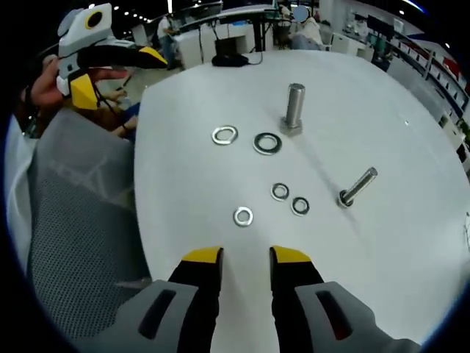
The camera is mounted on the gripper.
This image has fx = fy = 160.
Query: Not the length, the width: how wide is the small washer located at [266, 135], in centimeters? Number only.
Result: 3.5
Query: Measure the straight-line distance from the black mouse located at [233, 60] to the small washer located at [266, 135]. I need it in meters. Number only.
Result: 0.298
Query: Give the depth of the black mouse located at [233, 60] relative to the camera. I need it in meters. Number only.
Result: 0.328
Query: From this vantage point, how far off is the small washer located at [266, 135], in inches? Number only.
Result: 7.6
